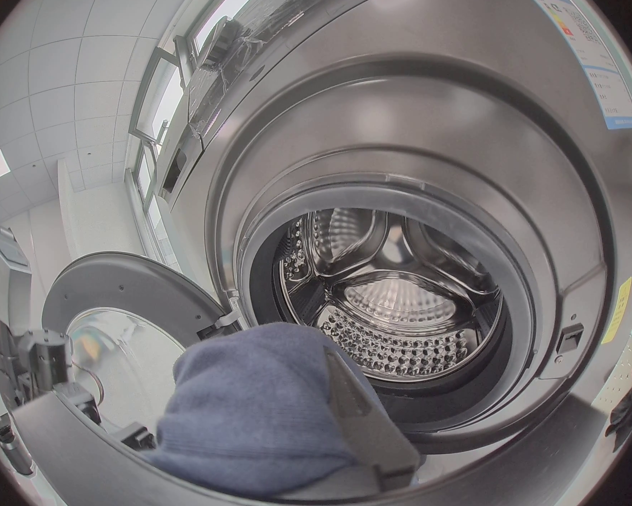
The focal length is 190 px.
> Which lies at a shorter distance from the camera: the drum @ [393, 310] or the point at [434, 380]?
The point at [434, 380].
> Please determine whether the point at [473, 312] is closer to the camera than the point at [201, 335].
No.
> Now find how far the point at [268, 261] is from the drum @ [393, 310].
Approximately 36.9 cm.
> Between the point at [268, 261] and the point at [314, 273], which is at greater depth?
The point at [314, 273].
